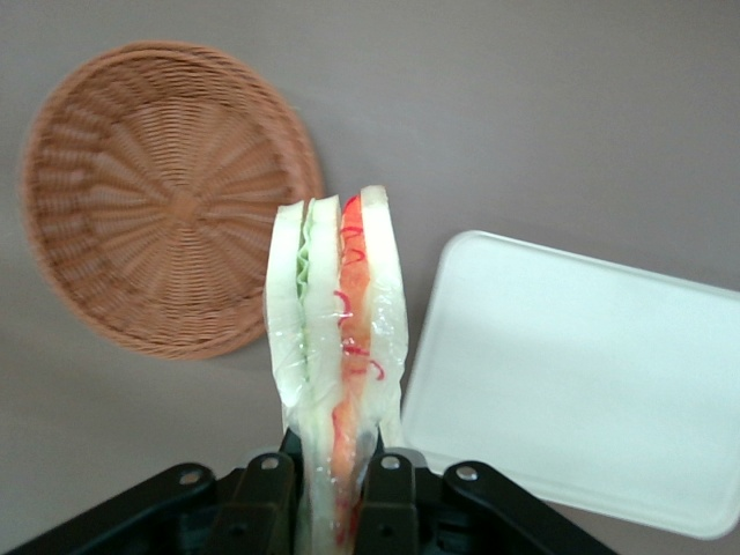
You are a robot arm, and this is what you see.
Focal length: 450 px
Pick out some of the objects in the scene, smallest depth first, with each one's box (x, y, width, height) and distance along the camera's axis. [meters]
- brown wicker basket: [22, 42, 301, 316]; 0.453 m
- white plastic tray: [404, 231, 336, 308]; 0.473 m

